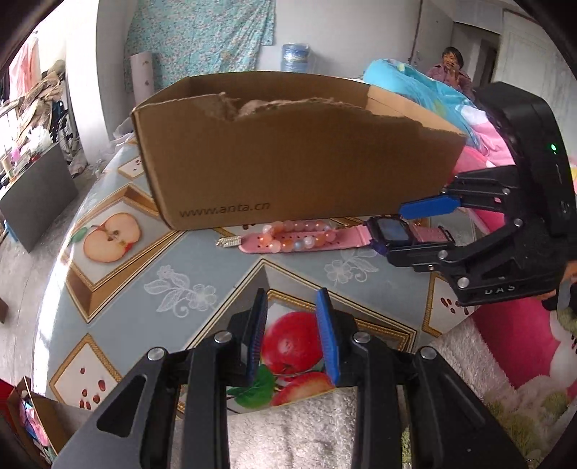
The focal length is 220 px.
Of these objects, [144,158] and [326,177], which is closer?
[144,158]

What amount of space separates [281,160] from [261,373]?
14.7 cm

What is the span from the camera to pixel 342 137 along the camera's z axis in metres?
0.15

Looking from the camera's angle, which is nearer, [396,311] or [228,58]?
[396,311]

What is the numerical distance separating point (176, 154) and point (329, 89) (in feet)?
0.99

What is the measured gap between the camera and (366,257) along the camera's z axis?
18.1 cm

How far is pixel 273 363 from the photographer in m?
0.12

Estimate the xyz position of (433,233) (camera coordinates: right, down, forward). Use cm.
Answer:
(15.7, -1.1, 20.3)

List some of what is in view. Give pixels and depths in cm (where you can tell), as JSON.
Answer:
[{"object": "table", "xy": [180, 274], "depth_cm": 15.4}, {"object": "box", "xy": [289, 155], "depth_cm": 15.6}, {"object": "white fluffy cloth", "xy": [307, 429], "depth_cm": 10.1}, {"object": "person", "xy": [451, 69]}, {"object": "watch", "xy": [391, 231], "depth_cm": 18.3}]

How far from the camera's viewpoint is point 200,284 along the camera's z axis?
15.1cm

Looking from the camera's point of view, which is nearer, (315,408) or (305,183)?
(315,408)

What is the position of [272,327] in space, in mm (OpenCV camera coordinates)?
(-10, 54, 135)

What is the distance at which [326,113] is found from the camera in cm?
13.5

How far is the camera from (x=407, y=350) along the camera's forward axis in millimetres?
127

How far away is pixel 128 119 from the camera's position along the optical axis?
1207 millimetres

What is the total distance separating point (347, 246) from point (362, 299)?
0.05 metres

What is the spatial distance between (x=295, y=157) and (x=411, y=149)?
0.394 feet

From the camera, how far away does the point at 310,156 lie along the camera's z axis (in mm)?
162
